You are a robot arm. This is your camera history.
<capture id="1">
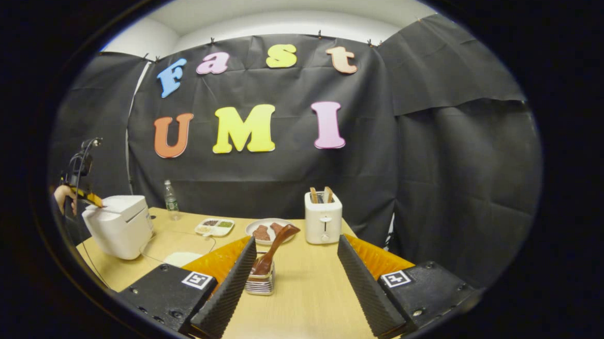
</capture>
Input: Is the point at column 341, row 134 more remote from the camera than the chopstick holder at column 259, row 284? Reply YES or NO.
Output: YES.
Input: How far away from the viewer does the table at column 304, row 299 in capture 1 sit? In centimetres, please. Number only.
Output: 26.3
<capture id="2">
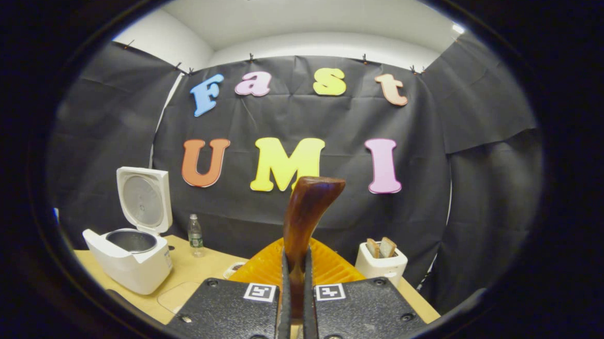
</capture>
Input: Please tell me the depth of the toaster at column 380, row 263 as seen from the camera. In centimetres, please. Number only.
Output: 34.6
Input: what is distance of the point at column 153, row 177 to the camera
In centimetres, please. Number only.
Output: 35.1
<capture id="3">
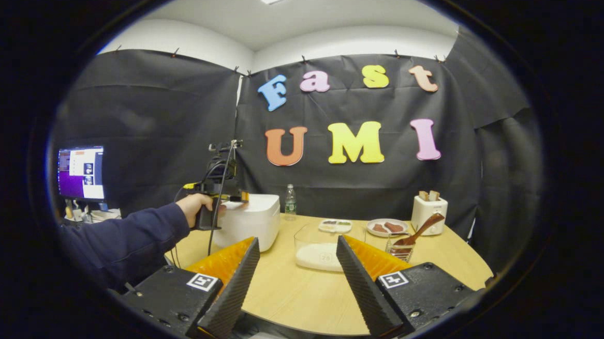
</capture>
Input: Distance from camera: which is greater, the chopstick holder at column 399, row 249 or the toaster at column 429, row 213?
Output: toaster
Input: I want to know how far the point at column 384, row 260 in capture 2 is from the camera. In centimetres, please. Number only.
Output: 35.3
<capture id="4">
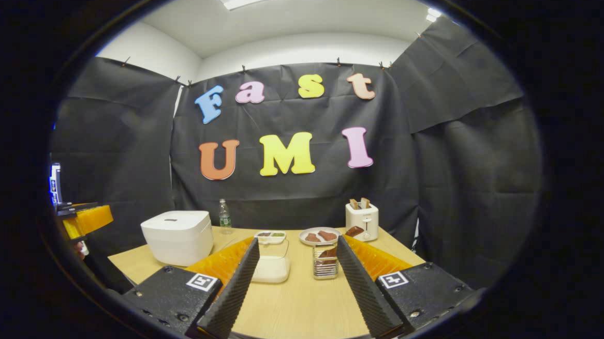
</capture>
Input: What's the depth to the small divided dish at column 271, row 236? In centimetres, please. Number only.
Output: 74.3
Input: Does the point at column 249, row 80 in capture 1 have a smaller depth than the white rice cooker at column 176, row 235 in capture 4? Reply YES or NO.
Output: NO.
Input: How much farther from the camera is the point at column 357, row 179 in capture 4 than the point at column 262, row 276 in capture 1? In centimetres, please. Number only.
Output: 74.3
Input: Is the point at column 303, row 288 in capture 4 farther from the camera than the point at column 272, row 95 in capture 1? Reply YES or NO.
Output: NO.
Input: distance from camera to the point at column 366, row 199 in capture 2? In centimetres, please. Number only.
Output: 71.2
